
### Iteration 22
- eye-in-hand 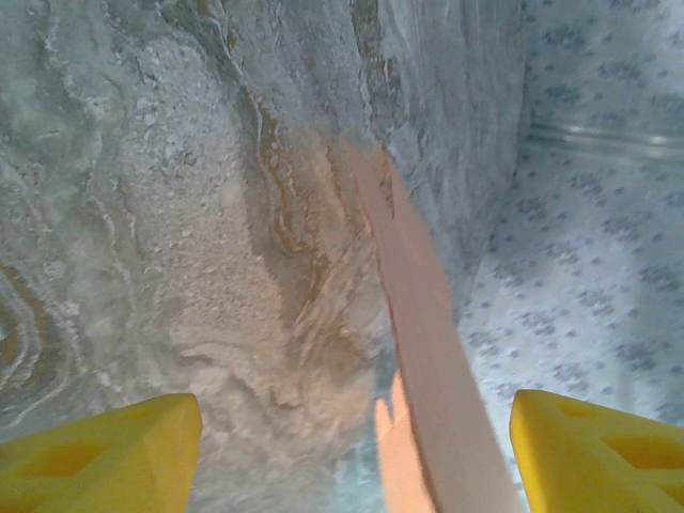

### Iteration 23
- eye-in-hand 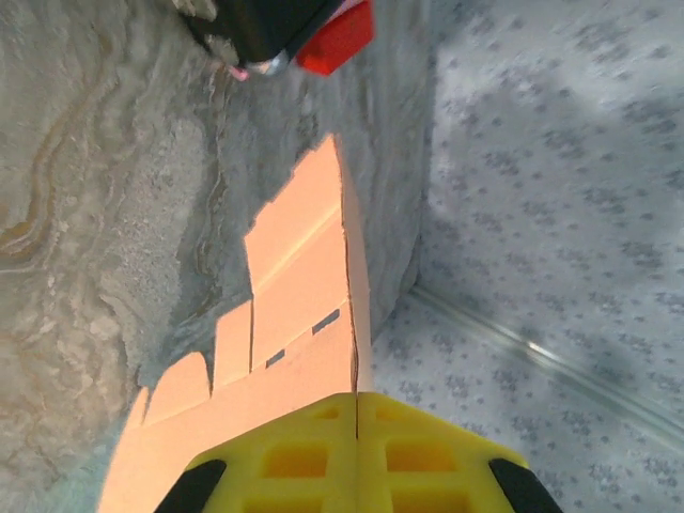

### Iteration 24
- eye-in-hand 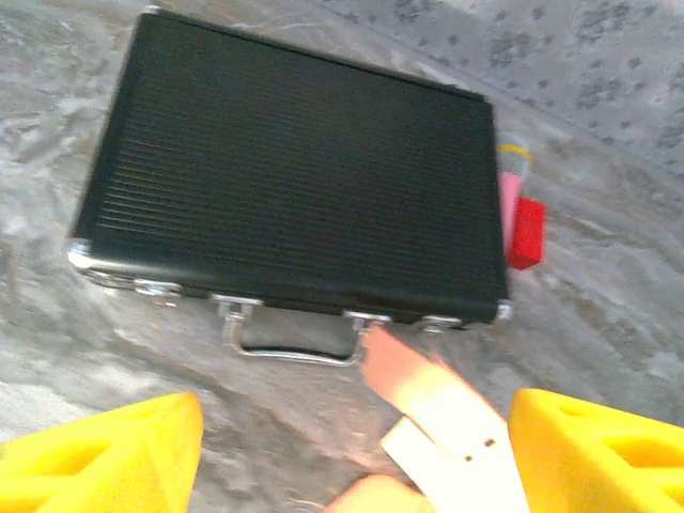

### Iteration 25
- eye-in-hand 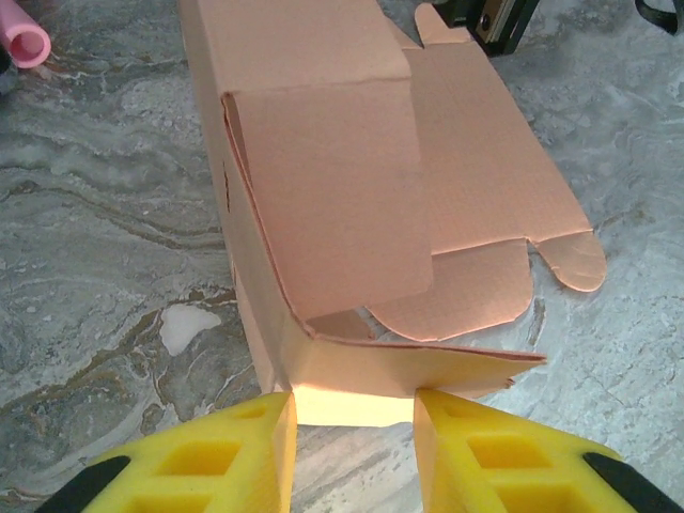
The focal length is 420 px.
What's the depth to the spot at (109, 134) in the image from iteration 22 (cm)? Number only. 13.3
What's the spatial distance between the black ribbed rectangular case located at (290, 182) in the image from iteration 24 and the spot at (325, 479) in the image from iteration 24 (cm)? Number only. 20.9
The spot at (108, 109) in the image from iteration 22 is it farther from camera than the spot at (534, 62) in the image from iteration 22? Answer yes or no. No.
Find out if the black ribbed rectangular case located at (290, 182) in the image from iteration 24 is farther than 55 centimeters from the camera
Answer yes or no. No.
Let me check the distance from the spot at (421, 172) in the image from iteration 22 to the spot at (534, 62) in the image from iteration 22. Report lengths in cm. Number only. 34.8
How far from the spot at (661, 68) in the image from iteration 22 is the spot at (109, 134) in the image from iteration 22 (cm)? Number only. 60.8
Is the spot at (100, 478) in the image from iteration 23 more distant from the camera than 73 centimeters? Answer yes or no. No.
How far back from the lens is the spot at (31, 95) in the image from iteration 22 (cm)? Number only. 11.4
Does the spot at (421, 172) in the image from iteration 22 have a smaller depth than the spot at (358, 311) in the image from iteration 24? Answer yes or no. No.
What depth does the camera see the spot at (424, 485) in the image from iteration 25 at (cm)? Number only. 8.3
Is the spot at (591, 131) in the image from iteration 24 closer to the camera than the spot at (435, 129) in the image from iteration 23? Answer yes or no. Yes.
